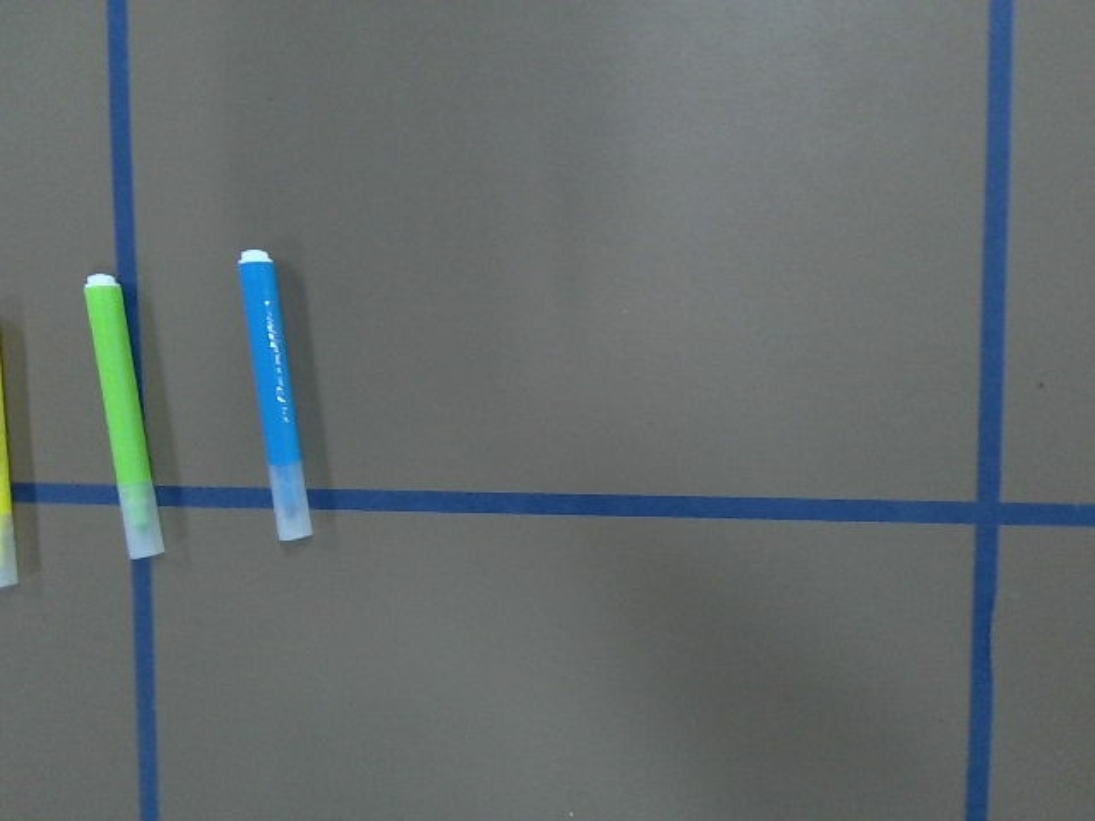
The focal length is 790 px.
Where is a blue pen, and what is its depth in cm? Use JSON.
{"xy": [257, 265], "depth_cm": 35.8}
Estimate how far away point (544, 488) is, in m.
0.367
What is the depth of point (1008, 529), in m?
0.352
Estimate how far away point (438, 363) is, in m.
0.368
